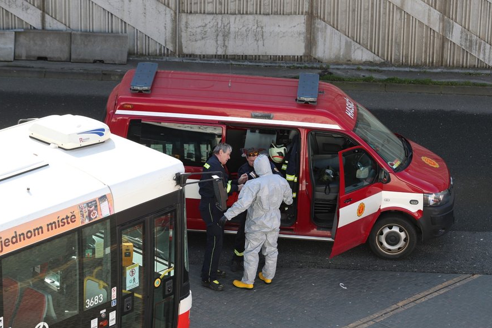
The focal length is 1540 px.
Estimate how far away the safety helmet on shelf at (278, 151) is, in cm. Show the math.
Edge pixels: (277, 144), (278, 163)
Real size ≈ 24.1 cm
Size in pixels = √((278 − 277)² + (163 − 144)²) = 19 px
Depth = focal length × real size ÷ size in pixels = 1540 × 24.1 ÷ 19 = 1953.4 cm
